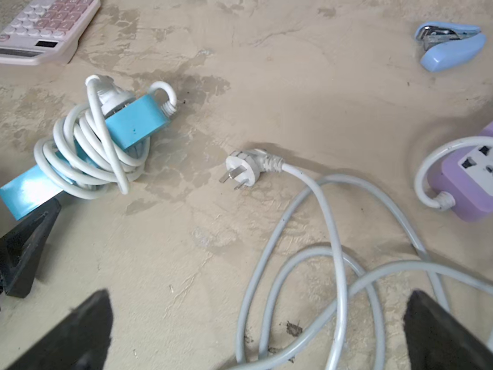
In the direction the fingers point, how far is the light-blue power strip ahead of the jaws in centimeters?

Ignoring sideways offset, the light-blue power strip is ahead of the fingertips along the tool axis by 20.2 cm.

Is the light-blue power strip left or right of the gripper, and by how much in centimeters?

Laterally, the light-blue power strip lies away from the gripper tips by 11.5 cm to the left.

